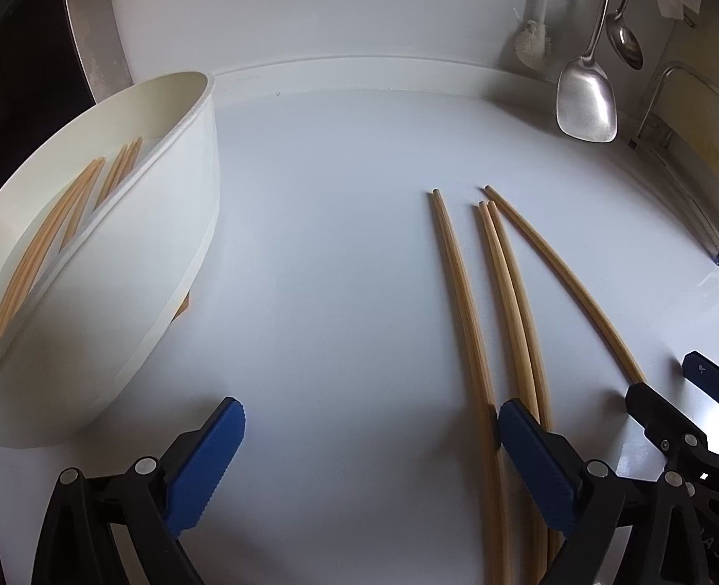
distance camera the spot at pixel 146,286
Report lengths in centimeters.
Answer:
10.0 cm
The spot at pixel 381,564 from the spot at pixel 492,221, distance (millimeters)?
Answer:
181 mm
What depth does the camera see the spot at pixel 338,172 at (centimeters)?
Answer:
20.2 cm
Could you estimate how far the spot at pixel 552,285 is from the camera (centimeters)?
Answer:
14.8 cm
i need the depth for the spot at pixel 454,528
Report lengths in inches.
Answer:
3.4 in
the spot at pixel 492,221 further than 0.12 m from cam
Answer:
yes
